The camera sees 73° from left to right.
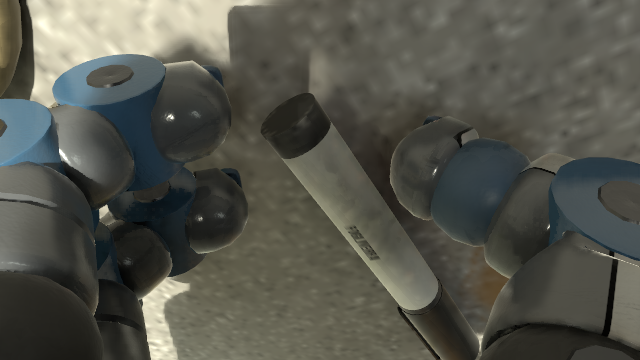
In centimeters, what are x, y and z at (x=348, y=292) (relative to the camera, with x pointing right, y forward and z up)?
(1.2, 17.9, -4.7)

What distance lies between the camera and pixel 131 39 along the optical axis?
0.367 feet

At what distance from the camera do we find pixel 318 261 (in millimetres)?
167

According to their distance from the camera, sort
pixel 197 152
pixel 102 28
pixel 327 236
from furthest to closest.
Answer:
pixel 327 236 > pixel 102 28 > pixel 197 152

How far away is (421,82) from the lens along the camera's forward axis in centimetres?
11.3

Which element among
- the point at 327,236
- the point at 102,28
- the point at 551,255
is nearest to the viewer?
the point at 551,255

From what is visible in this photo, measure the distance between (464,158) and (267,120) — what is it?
0.054 meters

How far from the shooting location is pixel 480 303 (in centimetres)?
17.7

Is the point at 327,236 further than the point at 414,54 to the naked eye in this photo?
Yes

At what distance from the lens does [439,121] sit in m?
0.097

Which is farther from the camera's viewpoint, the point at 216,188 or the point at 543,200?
the point at 216,188

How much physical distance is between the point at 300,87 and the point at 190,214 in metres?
0.044

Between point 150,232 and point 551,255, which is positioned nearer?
point 551,255

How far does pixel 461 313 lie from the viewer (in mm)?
171

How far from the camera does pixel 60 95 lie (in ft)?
0.262

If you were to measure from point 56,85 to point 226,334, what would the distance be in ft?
0.521

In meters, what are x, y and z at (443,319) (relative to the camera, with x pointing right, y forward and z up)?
(0.045, 0.157, -0.051)

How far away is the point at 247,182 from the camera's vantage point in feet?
0.466

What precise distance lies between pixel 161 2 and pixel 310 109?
44 millimetres

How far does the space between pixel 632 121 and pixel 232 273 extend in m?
0.145

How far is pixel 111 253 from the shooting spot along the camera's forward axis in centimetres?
9.0

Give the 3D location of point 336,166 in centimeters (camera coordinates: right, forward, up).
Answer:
(0.4, 11.6, 0.4)
